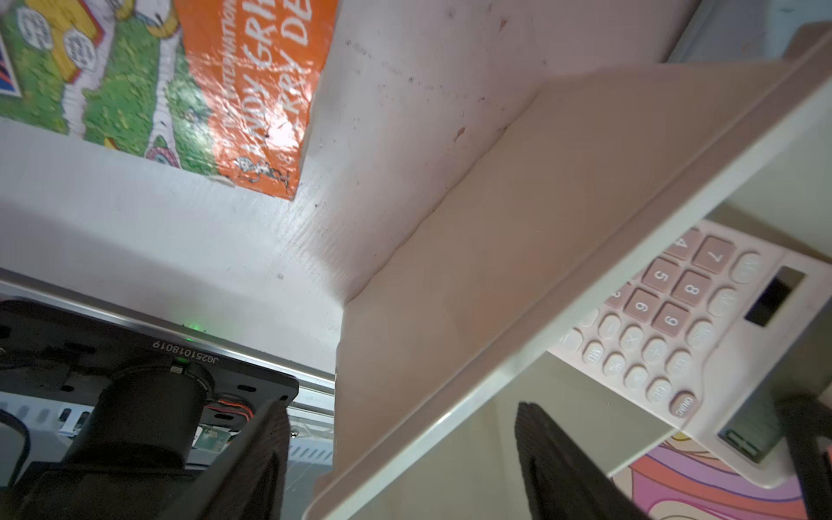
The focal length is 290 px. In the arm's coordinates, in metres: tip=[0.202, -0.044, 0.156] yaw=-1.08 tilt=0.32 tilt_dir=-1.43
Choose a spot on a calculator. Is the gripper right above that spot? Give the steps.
Calculator: pixel (675, 324)
Spot straight below the gripper: (358, 217)
Error right in the picture ≈ 0.193 m
Error up in the picture ≈ -0.051 m
Picture right, in the arm's axes = (cos(yaw), sin(yaw)) = (cos(-1.08), sin(-1.08)) = (0.471, -0.882)
Picture up, in the arm's axes = (-sin(yaw), cos(yaw)) = (0.882, 0.471)
Move = error right × picture right + error up × picture up = 0.193 × (0.471, -0.882) + (-0.051) × (0.882, 0.471) = (0.046, -0.194) m
Goal = tip + move = (0.202, -0.044) + (0.046, -0.194) = (0.248, -0.238) m
Distance to move = √(0.046² + (-0.194)²) = 0.199 m
Lined up (within 0.02 m)? 0.199 ≥ 0.02, so no
